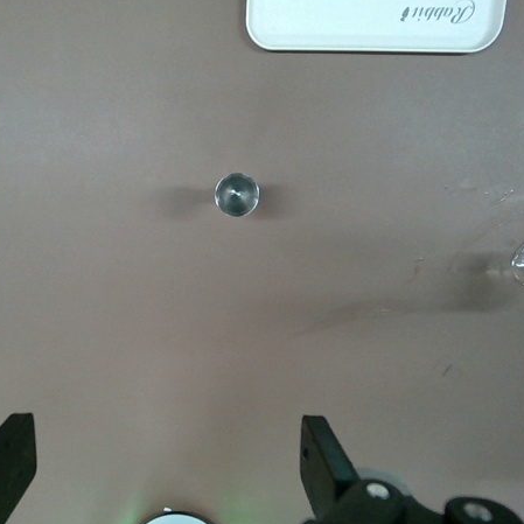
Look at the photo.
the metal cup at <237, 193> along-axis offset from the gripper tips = 13.9 in
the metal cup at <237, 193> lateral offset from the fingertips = right 2.2 in
